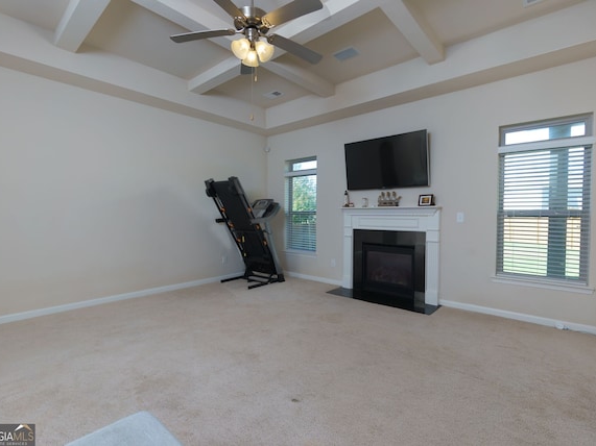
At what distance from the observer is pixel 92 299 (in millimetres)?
3938

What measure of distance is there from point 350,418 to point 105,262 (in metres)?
3.79

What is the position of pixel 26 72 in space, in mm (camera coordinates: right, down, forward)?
(-3115, -1733, 3413)

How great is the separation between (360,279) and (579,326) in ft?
8.41

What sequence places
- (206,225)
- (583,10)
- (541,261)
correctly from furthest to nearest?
(206,225) > (541,261) > (583,10)

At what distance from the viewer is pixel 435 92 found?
382cm

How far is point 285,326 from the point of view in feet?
10.4

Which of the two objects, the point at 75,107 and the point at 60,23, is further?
the point at 75,107

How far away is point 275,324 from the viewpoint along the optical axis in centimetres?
324

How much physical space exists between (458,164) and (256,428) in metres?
3.69

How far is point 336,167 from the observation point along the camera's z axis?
4.99m

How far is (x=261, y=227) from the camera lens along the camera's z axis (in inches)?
192

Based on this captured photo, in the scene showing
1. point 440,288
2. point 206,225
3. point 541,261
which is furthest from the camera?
point 206,225

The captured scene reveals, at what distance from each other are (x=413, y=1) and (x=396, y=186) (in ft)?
7.28

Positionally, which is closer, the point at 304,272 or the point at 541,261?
the point at 541,261

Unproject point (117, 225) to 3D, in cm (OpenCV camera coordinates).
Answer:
(-253, 4, 415)

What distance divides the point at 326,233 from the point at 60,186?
3821 mm

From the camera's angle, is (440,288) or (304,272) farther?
(304,272)

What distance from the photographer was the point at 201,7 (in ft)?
9.25

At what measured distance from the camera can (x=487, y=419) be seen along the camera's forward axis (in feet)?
5.69

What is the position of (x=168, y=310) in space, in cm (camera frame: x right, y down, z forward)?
(-165, 111, 376)

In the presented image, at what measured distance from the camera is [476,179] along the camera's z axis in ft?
11.9

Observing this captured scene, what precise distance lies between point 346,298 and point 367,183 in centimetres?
178
